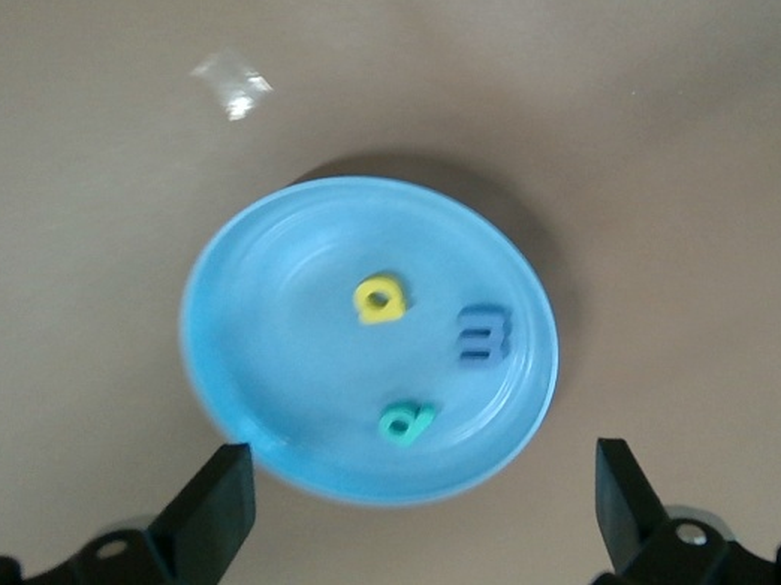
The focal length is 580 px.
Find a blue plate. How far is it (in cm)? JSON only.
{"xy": [301, 382], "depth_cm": 33.5}
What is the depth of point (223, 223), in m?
0.308
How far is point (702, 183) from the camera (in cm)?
28.7
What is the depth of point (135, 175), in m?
0.301
